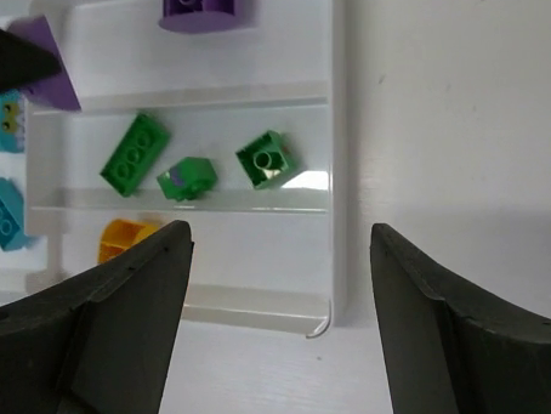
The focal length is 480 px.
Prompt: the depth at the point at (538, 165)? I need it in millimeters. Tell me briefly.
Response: The point at (538, 165) is at a depth of 299 millimeters.

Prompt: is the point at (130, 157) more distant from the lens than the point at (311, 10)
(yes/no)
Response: yes

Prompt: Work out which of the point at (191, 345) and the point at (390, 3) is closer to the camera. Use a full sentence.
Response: Between the point at (191, 345) and the point at (390, 3), the one that comes first in depth is the point at (390, 3).

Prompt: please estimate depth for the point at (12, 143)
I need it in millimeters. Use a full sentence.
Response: The distance between the camera and the point at (12, 143) comes out to 426 millimeters.

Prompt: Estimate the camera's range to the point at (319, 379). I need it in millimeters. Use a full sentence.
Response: The distance between the camera and the point at (319, 379) comes out to 361 millimeters.

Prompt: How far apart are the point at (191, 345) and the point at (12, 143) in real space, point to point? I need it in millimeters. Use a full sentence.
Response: The point at (191, 345) and the point at (12, 143) are 236 millimeters apart.

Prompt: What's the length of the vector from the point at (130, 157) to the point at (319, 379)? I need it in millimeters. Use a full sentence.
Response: The estimated distance from the point at (319, 379) to the point at (130, 157) is 230 millimeters.

